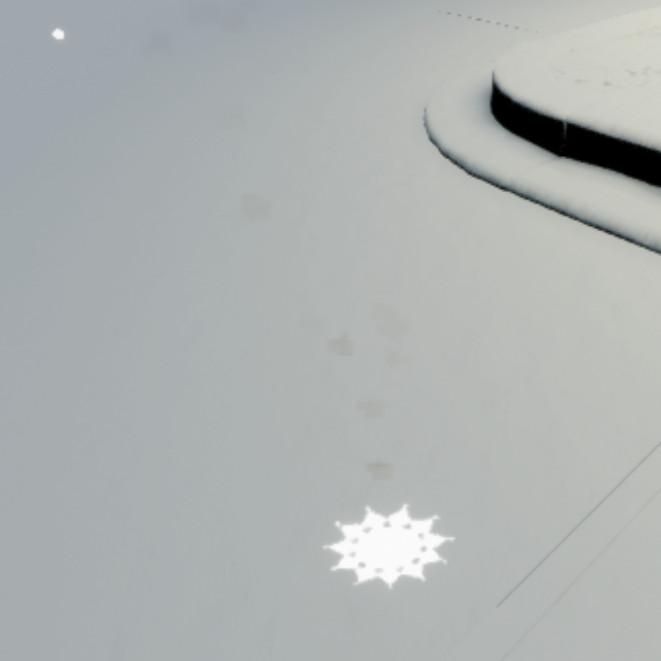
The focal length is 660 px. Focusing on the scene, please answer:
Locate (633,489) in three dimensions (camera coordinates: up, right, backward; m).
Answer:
(-0.38, 0.75, -1.63)

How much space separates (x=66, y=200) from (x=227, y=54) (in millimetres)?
2651

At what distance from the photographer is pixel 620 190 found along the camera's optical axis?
2.70 metres

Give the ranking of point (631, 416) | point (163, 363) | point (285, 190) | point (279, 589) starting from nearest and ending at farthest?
point (279, 589), point (631, 416), point (163, 363), point (285, 190)

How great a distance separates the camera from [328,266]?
2550mm

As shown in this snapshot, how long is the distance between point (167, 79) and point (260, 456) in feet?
12.2

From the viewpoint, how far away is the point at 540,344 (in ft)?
6.78

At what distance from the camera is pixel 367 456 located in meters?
1.80

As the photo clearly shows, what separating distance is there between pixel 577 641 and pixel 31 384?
1646 mm

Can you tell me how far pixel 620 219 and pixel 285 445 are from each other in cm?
162

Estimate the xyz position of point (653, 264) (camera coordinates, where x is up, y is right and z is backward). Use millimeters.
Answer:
(249, 1232, -2368)

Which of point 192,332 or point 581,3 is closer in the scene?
point 192,332

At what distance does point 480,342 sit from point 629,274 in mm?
704

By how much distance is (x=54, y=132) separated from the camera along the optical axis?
391cm

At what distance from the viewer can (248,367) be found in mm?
2121

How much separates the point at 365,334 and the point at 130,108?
9.36 ft

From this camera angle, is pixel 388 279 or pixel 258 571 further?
pixel 388 279

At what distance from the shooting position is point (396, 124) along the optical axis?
373 cm

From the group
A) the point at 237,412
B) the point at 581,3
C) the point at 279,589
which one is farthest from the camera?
the point at 581,3

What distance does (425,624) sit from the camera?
4.73ft

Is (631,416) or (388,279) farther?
(388,279)

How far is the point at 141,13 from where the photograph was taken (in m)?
6.84

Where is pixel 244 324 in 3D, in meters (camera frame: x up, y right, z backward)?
(0.04, -0.28, -2.30)
